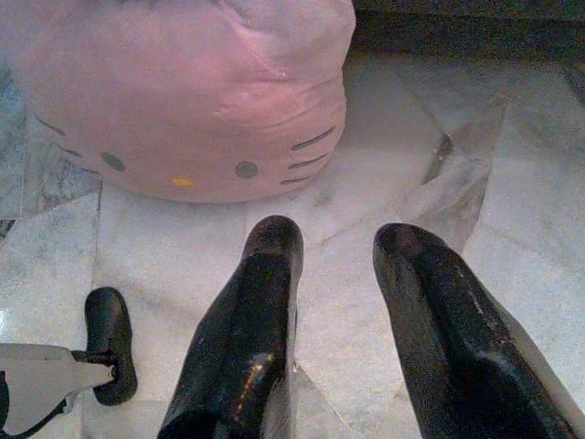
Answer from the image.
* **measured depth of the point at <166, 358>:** 633 millimetres
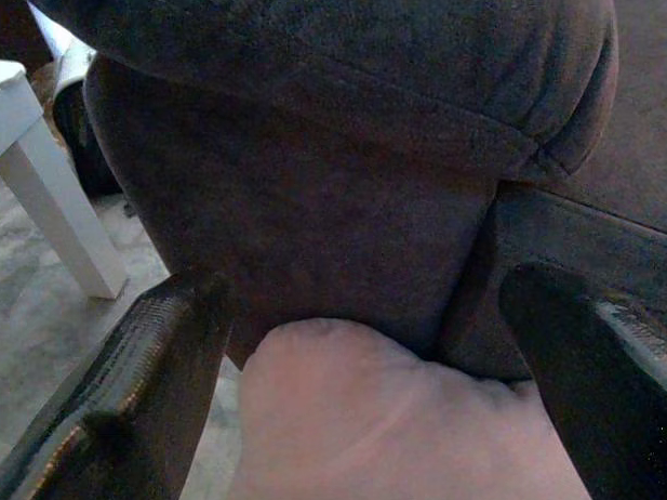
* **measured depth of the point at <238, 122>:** 200 millimetres
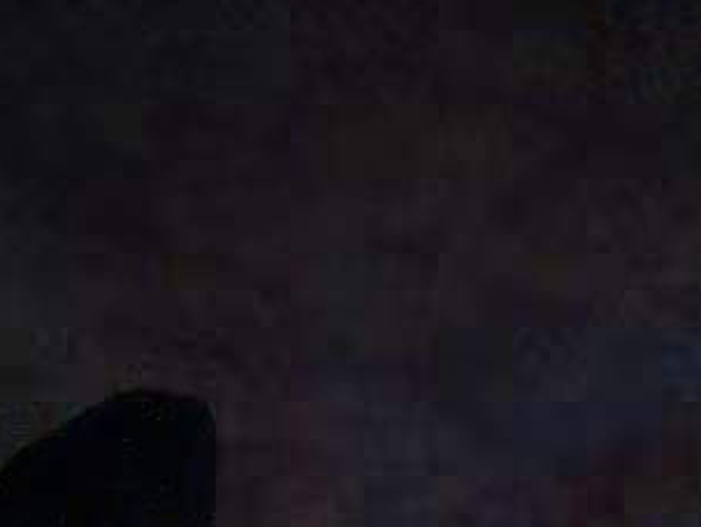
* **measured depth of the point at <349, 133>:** 121 millimetres
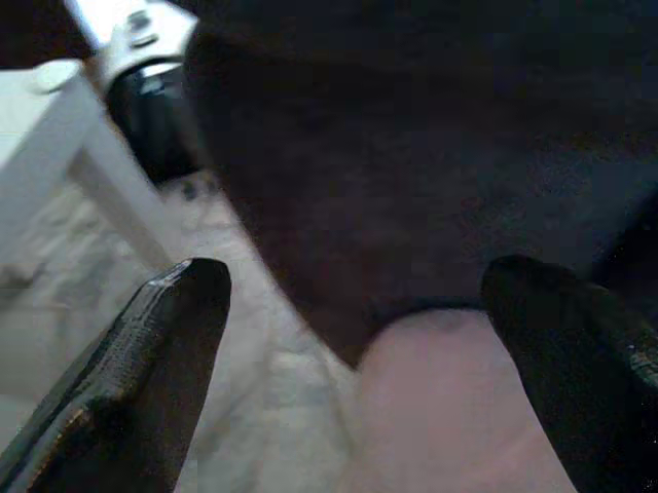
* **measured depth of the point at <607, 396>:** 60 millimetres
